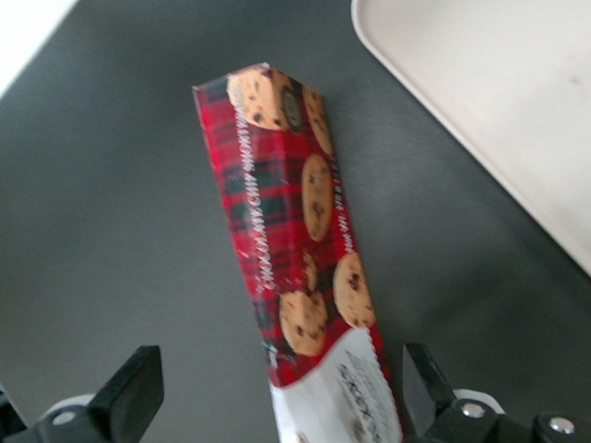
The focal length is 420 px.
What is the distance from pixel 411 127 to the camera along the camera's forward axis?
250 mm

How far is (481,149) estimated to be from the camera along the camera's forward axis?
0.784 ft

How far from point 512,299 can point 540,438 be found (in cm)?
16.6

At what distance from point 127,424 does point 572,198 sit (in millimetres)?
240

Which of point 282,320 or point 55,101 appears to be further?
point 55,101

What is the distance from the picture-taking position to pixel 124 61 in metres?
0.303

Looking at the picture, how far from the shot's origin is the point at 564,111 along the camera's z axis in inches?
8.86

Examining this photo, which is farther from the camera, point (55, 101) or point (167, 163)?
point (55, 101)

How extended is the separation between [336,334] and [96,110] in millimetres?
239

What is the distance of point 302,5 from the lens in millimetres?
264

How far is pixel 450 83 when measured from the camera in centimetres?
24.1

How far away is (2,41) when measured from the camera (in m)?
0.334

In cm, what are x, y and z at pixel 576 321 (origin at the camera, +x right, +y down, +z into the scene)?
(16.0, 5.7, 23.1)

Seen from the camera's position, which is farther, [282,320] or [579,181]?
[579,181]

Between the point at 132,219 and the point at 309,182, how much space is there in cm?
15.9

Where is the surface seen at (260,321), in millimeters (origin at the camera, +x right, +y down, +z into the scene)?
(-16, 45, 191)

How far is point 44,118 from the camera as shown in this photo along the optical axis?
326 millimetres

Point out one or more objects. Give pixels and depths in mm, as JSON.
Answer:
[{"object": "cream-white tray", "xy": [521, 69], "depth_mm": 230}, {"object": "box", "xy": [287, 219], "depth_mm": 197}]
